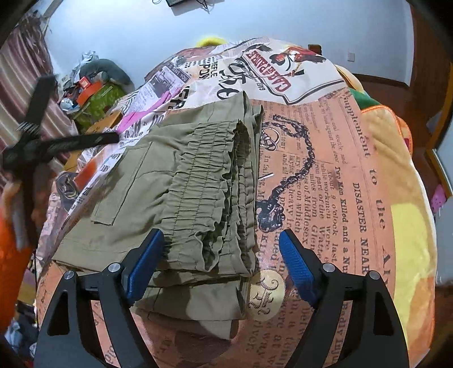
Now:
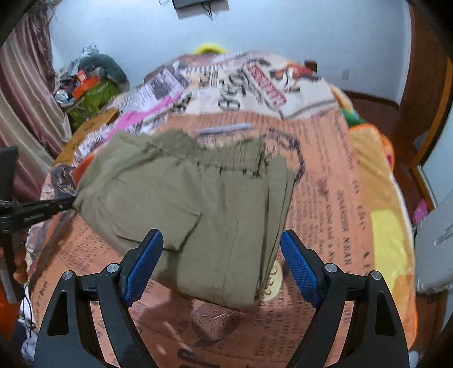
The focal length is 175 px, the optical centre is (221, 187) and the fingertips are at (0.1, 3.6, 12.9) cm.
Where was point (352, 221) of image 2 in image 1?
[370, 219]
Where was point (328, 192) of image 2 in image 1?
[341, 185]
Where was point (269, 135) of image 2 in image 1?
[273, 122]
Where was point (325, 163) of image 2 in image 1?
[337, 151]
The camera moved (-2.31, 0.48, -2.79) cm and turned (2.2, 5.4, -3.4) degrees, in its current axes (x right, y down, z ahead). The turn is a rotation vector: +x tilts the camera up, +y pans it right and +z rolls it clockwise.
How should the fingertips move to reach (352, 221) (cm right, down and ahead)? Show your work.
Same point in image 1: (370, 219)
Lens distortion: too large to triangulate
Depth ≈ 17.5 cm
Right of the camera ≈ 16.7 cm
Down from the camera ≈ 4.3 cm
Offset = (right, down, depth) − fingertips = (16.7, 4.3, 17.5) − (0.1, 3.6, 12.9) = (16.6, 0.7, 4.6) cm
If I closed now, would that point be between the fingertips? no
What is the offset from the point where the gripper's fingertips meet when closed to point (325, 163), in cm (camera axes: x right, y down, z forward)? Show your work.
Same point in image 1: (337, 151)
Lens distortion: too large to triangulate
Depth ≈ 24.6 cm
Right of the camera ≈ 16.8 cm
Down from the camera ≈ -3.9 cm
Offset = (right, down, depth) − fingertips = (16.8, -3.9, 24.6) − (0.1, 3.6, 12.9) = (16.7, -7.5, 11.7) cm
If I closed now, would that point be between the fingertips? no
